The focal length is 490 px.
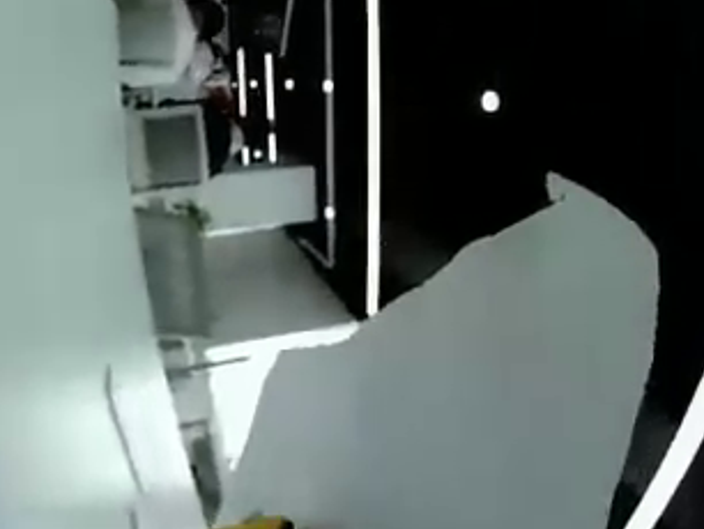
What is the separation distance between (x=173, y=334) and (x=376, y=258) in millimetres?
3569

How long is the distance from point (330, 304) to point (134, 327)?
5.109 meters

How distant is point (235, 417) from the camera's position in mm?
3846

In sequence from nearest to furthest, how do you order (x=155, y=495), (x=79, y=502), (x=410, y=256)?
(x=79, y=502) < (x=155, y=495) < (x=410, y=256)

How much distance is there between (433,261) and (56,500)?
404.5 cm

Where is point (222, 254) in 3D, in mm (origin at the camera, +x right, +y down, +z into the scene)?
(-1919, -165, 7026)

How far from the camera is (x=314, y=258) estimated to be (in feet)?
22.952

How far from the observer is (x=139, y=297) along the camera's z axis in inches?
31.99

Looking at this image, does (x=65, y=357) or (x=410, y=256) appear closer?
(x=65, y=357)

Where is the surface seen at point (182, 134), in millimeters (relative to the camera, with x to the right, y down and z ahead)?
(-808, -640, 2196)

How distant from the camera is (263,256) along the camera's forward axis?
7010 millimetres

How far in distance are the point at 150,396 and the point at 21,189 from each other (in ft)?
1.808

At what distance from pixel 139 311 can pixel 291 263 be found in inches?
239.26

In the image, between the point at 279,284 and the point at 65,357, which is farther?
the point at 279,284

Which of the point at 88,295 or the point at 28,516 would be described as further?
the point at 88,295

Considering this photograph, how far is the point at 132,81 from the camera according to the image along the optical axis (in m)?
1.872

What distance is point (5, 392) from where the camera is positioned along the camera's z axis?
17.7 centimetres

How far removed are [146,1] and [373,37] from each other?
2.575 m

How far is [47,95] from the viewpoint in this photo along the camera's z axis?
0.306m

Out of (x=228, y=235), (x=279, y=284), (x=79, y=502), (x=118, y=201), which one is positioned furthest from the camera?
(x=228, y=235)

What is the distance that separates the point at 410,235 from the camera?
14.541ft

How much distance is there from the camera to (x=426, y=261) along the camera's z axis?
4.237 m

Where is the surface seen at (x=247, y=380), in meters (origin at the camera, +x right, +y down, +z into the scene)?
(-0.953, 1.059, 4.282)
